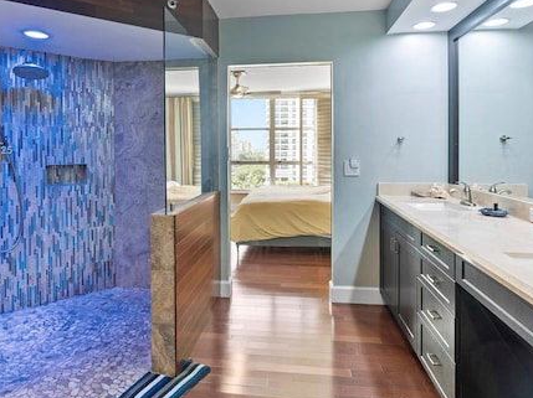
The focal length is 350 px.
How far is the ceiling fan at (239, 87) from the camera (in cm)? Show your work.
Edges: (239, 70), (239, 97)
Actual size ≈ 39.1 cm
Apparent size = 97 − 70 = 27 px
Depth = focal length × actual size ÷ apparent size = 350 × 39.1 ÷ 27 = 506.9 cm
